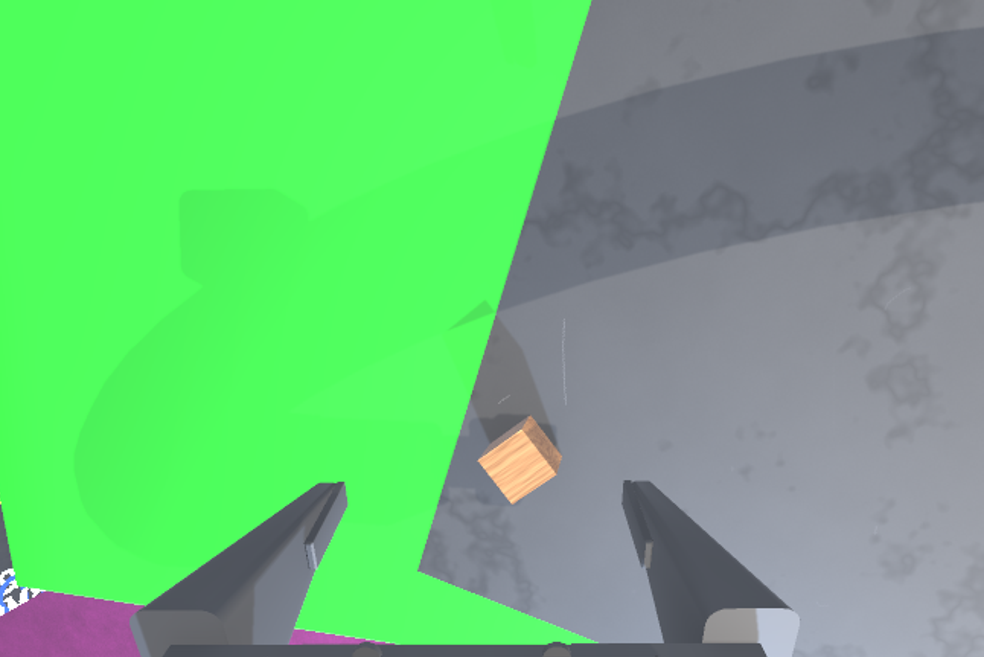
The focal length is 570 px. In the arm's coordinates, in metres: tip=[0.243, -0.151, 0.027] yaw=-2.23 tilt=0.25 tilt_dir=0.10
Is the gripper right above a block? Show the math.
Block: pixel (521, 459)
Where the gripper would land: (510, 448)
Offset right in the image ≈ 0.004 m
Offset up in the image ≈ -0.004 m
Image right, in the arm's axes = (cos(yaw), sin(yaw)) = (cos(-2.23), sin(-2.23)) = (-0.612, -0.790)
Image up, in the arm's axes = (-sin(yaw), cos(yaw)) = (0.790, -0.612)
Move = offset right × image right + offset up × image up = 0.004 × (-0.612, -0.790) + (-0.004) × (0.790, -0.612) = (-0.006, -0.001) m
Goal = tip + move = (0.243, -0.151) + (-0.006, -0.001) = (0.237, -0.152) m
Length of the move = √((-0.006)² + (-0.001)²) = 0.006 m
Lined up (within 0.02 m)? 0.006 < 0.02, so yes
